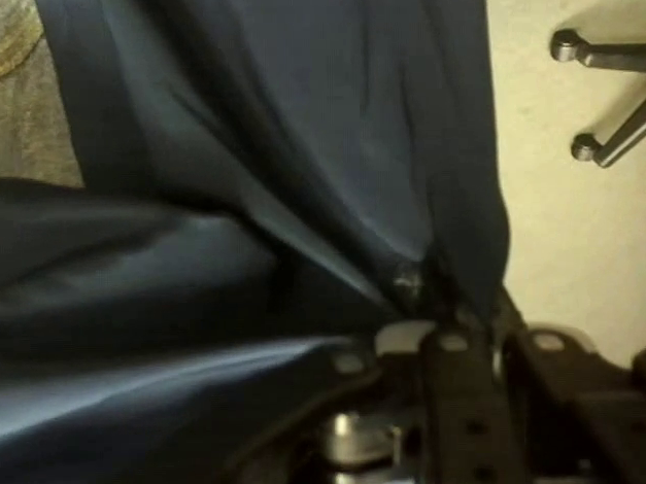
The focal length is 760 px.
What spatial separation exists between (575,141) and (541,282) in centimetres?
56.2

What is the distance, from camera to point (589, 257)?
226.9cm

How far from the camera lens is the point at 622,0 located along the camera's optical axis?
155.9cm

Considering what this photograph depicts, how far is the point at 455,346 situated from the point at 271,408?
35mm

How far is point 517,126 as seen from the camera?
67.79 inches

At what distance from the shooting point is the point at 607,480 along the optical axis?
0.309ft

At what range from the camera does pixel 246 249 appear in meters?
0.181

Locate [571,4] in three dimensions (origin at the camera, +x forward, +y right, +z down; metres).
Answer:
(1.520, 0.502, -0.482)

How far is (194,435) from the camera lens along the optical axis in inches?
4.11

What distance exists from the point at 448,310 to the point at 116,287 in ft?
0.259

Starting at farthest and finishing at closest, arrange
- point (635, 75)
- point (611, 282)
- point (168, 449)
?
point (611, 282)
point (635, 75)
point (168, 449)

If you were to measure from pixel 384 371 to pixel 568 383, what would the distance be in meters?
0.029

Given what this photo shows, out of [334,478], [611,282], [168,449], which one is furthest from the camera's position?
[611,282]

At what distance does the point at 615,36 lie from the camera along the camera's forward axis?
64.04 inches

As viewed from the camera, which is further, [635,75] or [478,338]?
[635,75]

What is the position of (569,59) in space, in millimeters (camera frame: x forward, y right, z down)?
(1554, 507, -378)

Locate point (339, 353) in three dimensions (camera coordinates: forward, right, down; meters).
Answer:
(0.122, 0.003, 0.018)

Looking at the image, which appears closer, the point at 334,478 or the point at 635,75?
the point at 334,478

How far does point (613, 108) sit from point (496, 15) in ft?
1.630

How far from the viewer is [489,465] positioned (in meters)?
0.092

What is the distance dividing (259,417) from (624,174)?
2092mm

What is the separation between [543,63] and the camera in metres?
1.613
